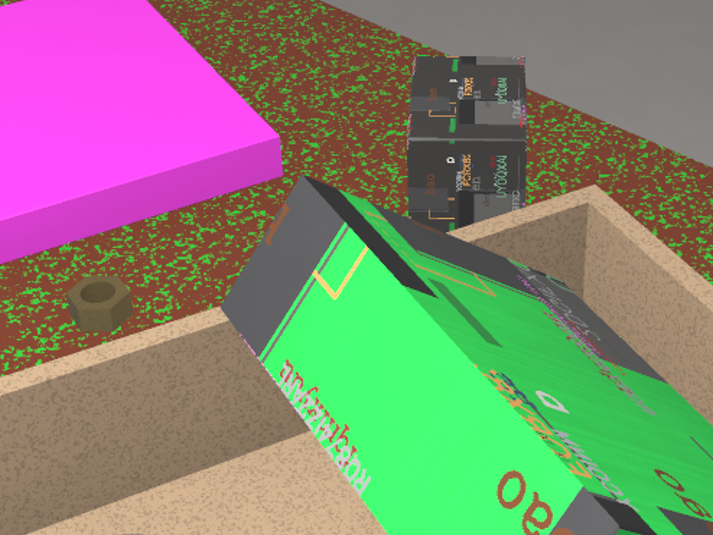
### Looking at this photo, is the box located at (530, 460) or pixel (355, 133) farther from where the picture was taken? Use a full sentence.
From the camera's viewpoint, the farther of the box located at (530, 460) and pixel (355, 133) is pixel (355, 133).

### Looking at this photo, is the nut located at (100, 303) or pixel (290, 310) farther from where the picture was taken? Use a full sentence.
From the camera's viewpoint, the farther of the nut located at (100, 303) and pixel (290, 310) is the nut located at (100, 303).

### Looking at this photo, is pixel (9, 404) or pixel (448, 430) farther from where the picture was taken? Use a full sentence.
From the camera's viewpoint, the farther of pixel (9, 404) and pixel (448, 430) is pixel (9, 404).

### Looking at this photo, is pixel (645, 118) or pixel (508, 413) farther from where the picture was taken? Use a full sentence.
From the camera's viewpoint, the farther of pixel (645, 118) and pixel (508, 413) is pixel (645, 118).

